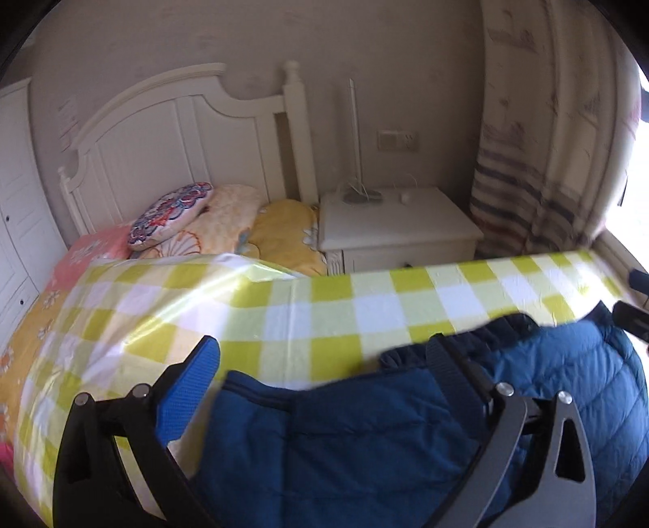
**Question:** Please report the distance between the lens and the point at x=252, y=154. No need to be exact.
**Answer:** 35 in

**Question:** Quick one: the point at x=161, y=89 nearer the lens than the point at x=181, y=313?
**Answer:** no

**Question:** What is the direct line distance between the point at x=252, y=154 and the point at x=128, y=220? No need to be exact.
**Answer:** 31 in

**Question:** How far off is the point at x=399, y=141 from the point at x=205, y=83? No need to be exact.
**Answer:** 32 in

